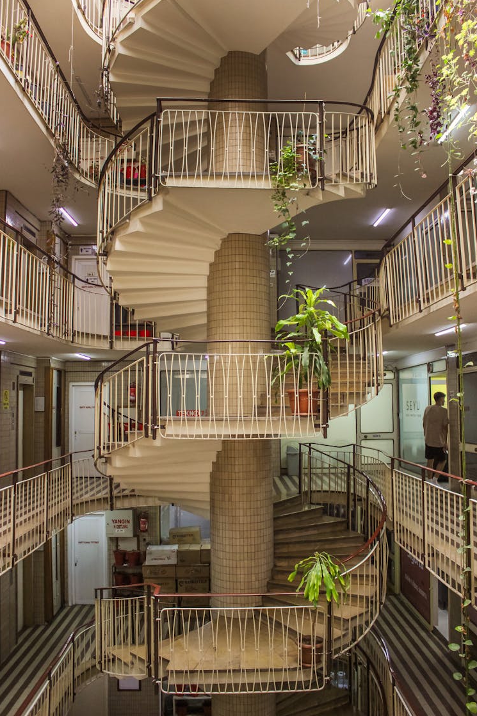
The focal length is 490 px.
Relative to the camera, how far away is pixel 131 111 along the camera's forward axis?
623cm

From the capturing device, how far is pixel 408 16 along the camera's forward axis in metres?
3.64

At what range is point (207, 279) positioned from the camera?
6.24 m

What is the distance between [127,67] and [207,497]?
5168 mm

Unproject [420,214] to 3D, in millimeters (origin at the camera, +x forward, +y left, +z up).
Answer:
(8557, -3155, 2483)

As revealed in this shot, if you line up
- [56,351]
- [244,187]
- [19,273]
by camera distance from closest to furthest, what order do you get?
1. [244,187]
2. [19,273]
3. [56,351]

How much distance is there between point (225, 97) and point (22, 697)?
8102 mm

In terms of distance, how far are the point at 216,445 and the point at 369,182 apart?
3.33 metres

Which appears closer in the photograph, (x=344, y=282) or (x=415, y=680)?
(x=415, y=680)

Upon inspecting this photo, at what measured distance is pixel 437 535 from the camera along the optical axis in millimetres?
4941

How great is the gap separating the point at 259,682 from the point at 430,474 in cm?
364

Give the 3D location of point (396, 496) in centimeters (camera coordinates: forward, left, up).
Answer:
(612, -196, -172)

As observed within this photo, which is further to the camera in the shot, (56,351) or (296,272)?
(296,272)

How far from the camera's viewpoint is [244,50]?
19.1 ft

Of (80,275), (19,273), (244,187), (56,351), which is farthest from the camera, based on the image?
(80,275)

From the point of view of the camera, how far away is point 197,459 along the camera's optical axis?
5.81m

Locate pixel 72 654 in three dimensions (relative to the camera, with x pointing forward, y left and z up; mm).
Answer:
(6385, 2157, -3838)

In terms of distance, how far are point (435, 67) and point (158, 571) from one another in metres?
7.75

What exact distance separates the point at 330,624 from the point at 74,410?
6.55 m

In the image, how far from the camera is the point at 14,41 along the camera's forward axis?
5129mm

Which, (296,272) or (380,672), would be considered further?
(296,272)

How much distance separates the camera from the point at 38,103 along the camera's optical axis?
585 centimetres

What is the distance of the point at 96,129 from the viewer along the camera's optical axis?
8282 mm
